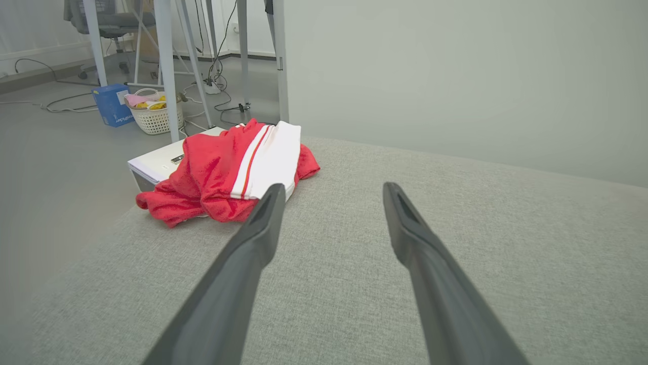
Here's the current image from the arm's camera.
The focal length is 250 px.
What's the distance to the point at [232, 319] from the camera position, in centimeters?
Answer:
Roughly 6.0cm
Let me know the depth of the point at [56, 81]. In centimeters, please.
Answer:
Roughly 201.4cm
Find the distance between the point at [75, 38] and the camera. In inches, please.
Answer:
Roughly 82.9in
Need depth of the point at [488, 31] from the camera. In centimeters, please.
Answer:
Roughly 49.5cm
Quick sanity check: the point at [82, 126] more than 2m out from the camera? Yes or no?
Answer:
No
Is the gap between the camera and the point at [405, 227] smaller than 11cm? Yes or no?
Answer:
Yes
